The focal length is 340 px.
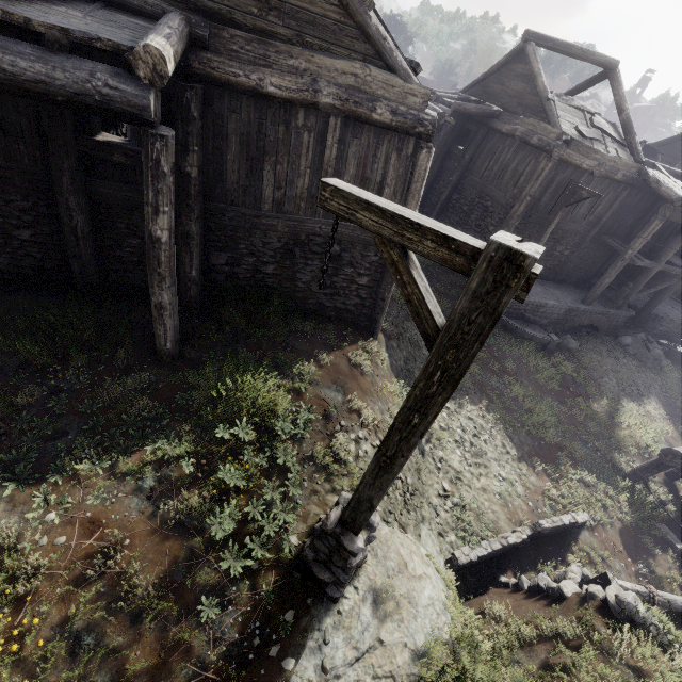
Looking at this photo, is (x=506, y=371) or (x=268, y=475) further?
(x=506, y=371)

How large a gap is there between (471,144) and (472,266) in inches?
741

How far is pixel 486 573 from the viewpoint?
25.1 feet

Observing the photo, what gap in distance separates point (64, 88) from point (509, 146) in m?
16.8

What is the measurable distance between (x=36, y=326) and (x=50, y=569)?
14.3 feet

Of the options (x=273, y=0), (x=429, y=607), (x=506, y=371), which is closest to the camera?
(x=429, y=607)

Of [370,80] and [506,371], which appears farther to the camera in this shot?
[506,371]

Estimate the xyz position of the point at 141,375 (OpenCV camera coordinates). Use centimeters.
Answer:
(-371, 64, 634)

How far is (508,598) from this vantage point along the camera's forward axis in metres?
6.84

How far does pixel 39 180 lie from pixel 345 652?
9.18m

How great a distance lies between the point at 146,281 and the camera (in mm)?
8023

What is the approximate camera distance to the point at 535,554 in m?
8.40

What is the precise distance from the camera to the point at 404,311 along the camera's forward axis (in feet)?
41.2

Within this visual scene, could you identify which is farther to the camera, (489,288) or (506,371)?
(506,371)

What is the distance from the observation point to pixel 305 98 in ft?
20.7

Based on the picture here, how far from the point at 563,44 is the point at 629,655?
20921 mm

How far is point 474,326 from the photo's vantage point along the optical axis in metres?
2.20

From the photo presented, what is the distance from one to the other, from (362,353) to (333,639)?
594 cm

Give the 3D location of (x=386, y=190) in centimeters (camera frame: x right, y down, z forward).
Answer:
(102, -339, 767)

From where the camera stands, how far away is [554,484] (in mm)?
10320

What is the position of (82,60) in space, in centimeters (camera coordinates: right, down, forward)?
(-314, -341, 414)

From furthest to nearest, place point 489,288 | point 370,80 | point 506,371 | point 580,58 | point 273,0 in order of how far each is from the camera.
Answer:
1. point 580,58
2. point 506,371
3. point 370,80
4. point 273,0
5. point 489,288

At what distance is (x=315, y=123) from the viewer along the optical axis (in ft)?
21.9
